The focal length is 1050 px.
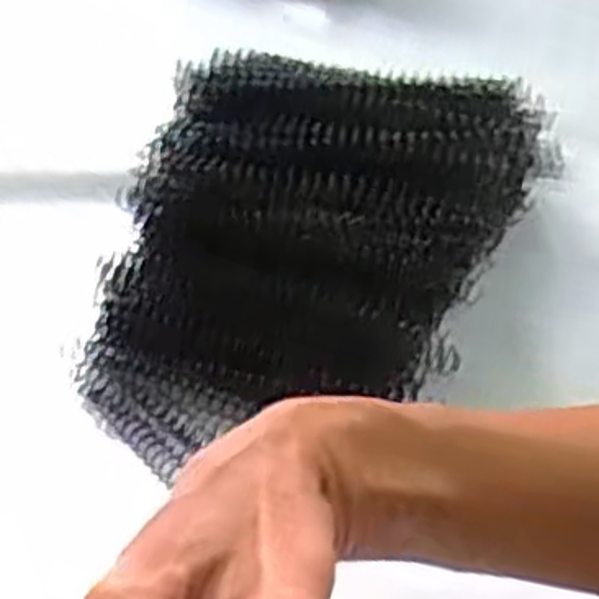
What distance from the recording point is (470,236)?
1.527 feet

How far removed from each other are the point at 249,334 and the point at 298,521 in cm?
21.8

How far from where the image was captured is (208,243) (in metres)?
0.47

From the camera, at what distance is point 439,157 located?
0.47 m

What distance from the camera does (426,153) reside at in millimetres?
470

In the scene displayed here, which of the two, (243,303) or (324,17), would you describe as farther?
(324,17)

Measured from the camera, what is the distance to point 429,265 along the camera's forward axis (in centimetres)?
45.4

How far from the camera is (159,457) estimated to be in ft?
1.48

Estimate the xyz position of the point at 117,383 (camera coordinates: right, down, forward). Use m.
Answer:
(-0.083, 0.038, 0.479)

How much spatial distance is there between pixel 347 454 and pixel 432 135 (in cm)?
21.1

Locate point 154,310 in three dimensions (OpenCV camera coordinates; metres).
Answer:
(-0.067, 0.005, 0.484)

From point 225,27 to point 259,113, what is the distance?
386mm

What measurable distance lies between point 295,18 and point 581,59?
22.1cm

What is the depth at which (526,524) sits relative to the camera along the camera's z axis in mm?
321

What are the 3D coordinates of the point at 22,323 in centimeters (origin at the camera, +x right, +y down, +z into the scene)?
(-13.4, 1.1, 50.5)

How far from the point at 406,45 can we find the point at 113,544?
20.38 inches

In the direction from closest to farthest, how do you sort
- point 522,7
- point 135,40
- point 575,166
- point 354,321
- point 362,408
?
point 362,408 < point 354,321 < point 575,166 < point 522,7 < point 135,40

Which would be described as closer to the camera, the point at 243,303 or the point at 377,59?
the point at 243,303

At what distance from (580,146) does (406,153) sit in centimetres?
18.5

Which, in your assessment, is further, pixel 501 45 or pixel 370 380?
pixel 501 45

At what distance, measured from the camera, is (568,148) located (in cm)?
61.4

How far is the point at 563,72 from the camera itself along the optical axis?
0.81 metres

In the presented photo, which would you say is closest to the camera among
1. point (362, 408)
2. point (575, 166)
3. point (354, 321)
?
point (362, 408)
